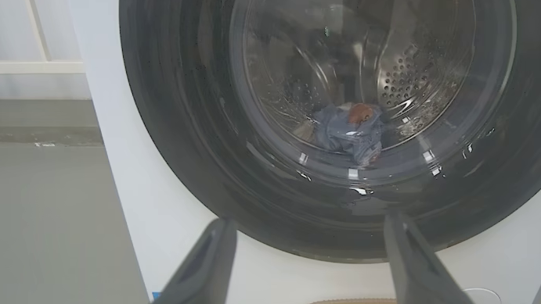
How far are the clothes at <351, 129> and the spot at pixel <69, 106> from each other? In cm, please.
126.7cm

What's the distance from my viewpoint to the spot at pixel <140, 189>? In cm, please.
48.6cm

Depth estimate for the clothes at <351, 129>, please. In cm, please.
50.6cm

